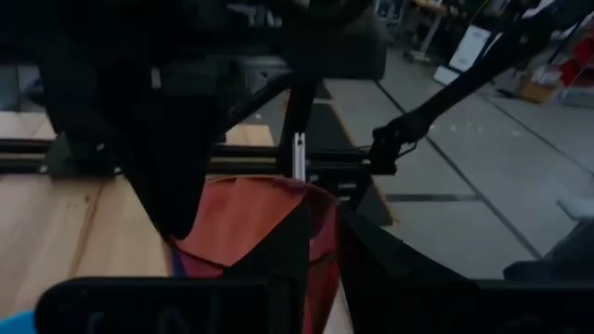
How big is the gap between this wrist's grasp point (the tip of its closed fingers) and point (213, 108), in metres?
0.066

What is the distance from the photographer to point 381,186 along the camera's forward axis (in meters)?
2.104

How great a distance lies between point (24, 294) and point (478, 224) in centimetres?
227.4

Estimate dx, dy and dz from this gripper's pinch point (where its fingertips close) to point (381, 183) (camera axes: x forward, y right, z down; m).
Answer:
(2.014, 0.575, 0.074)

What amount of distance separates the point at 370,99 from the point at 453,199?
4.815 ft

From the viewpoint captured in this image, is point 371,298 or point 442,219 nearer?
point 371,298

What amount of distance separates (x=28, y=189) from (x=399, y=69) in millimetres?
4527

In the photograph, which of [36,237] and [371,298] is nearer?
[371,298]

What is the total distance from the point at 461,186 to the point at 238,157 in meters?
2.207

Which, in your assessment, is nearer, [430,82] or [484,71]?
[484,71]

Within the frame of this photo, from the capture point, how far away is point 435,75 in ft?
14.051

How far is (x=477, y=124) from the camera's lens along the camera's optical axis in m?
3.392

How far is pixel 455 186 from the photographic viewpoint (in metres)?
2.326

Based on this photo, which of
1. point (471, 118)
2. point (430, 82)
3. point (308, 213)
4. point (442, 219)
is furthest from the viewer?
point (430, 82)

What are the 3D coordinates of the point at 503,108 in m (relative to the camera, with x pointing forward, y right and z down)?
(4.098, 2.814, -0.854)

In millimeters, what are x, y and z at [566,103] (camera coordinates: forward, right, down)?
(4908, 4417, -1100)

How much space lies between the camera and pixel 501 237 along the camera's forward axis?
6.456ft

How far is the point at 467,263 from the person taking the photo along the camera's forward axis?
1715 mm

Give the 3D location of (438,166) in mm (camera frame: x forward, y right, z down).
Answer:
(2500, 1164, -30)

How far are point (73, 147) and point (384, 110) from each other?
2893 millimetres

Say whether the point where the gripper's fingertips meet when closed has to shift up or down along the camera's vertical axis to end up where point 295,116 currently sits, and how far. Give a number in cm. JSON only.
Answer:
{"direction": "up", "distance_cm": 12.2}

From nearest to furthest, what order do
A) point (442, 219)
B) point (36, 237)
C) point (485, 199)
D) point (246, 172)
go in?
point (36, 237)
point (246, 172)
point (442, 219)
point (485, 199)

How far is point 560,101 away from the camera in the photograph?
4.667 metres

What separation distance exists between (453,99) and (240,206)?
1.789 feet

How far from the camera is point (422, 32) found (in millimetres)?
4472

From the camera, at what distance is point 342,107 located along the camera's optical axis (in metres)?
2.893

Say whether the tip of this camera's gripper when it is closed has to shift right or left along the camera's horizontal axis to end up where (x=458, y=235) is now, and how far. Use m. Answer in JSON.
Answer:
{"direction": "right", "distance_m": 0.993}
